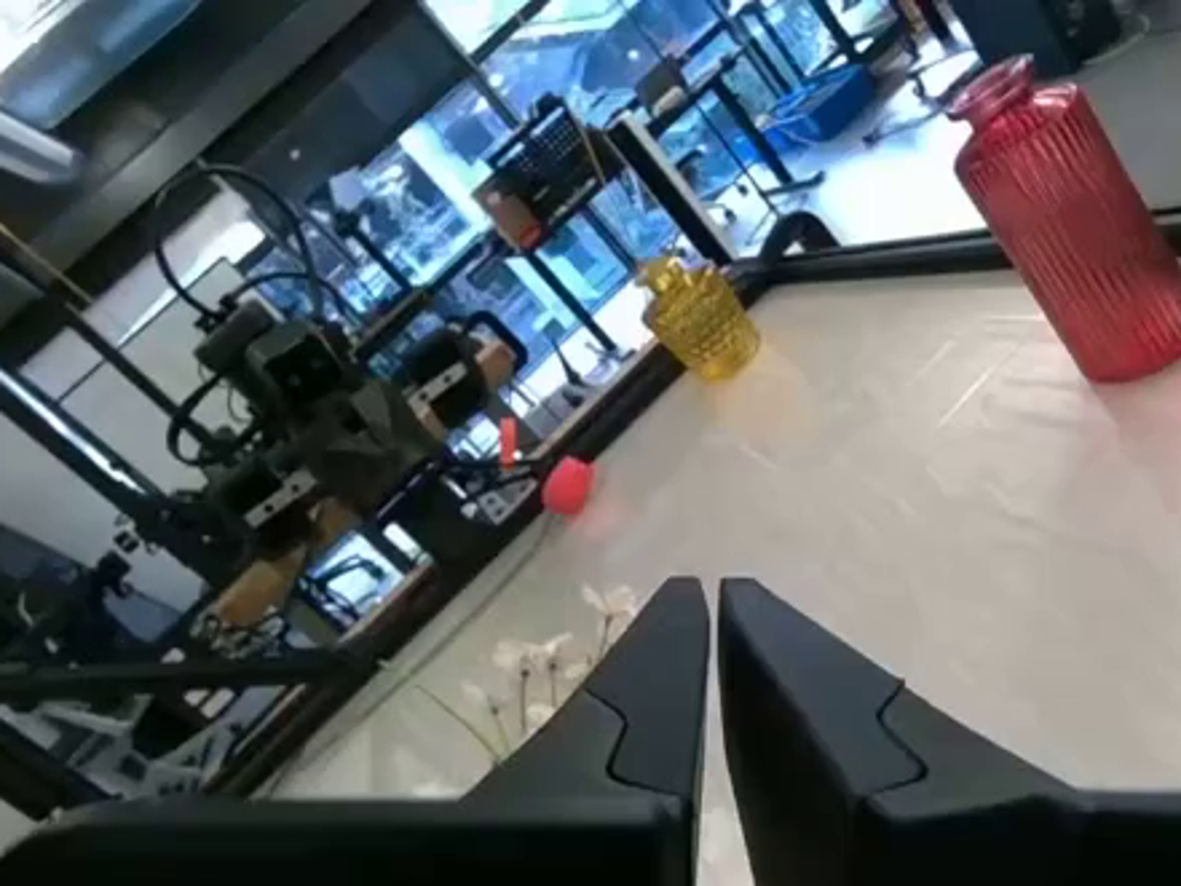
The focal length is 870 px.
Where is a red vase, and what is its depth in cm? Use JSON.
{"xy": [1043, 175], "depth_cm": 31.3}
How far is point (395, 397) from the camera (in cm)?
55.6
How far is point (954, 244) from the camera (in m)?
0.559
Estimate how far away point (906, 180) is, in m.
3.597
